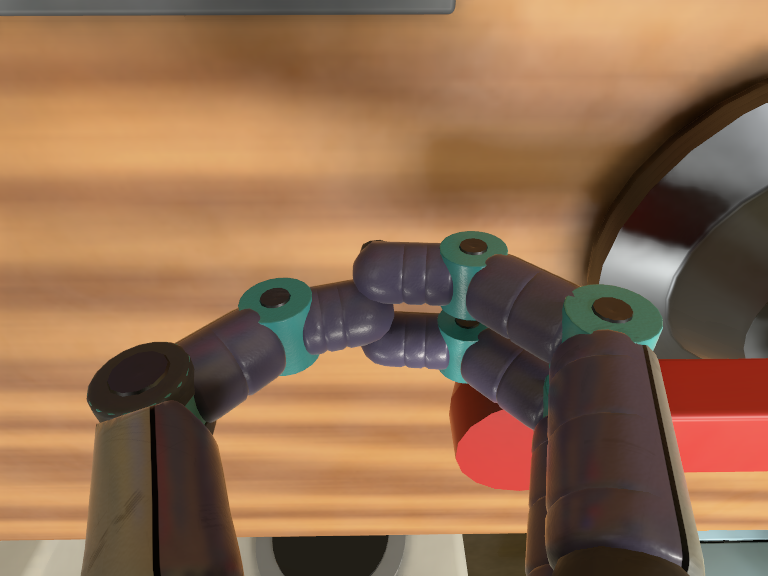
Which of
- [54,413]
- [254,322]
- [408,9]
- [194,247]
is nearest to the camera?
[254,322]

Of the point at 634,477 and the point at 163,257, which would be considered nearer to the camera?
the point at 634,477

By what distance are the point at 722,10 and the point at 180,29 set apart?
0.172 meters

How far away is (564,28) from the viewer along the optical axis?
14.8 centimetres

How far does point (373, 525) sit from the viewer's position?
0.352m

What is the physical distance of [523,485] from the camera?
0.128 meters

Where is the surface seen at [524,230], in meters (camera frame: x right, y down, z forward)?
(0.059, -0.024, 0.194)

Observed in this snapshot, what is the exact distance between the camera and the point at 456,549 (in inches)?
48.08

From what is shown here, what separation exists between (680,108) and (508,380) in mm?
136

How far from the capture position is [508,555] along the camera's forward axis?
219.5 cm

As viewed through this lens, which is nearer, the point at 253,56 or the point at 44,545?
the point at 253,56

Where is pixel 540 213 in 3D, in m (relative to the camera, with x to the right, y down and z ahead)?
(0.064, -0.031, 0.189)

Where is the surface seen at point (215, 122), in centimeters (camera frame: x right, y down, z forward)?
(-6.0, -5.9, 16.5)

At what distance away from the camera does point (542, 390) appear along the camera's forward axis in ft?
0.288

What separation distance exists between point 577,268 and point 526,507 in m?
0.216

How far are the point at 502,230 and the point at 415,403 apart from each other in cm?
11.8

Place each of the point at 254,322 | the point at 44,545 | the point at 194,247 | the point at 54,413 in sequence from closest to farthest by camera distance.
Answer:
the point at 254,322
the point at 194,247
the point at 54,413
the point at 44,545

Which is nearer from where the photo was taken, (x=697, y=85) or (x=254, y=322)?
(x=254, y=322)

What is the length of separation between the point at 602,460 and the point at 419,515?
0.327 meters

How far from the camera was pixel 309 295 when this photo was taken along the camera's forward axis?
0.316ft

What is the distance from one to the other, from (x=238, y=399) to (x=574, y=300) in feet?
0.209

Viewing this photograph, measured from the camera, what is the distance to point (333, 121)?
0.541ft

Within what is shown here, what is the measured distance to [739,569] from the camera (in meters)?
0.943
